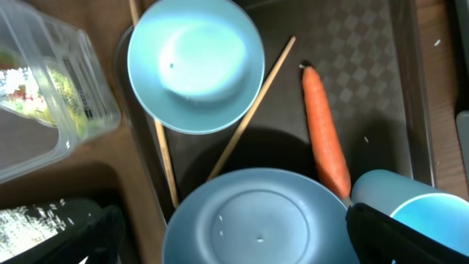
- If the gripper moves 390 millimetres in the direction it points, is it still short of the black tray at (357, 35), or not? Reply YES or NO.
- NO
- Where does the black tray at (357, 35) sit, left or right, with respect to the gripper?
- right
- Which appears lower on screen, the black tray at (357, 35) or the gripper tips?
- the gripper tips
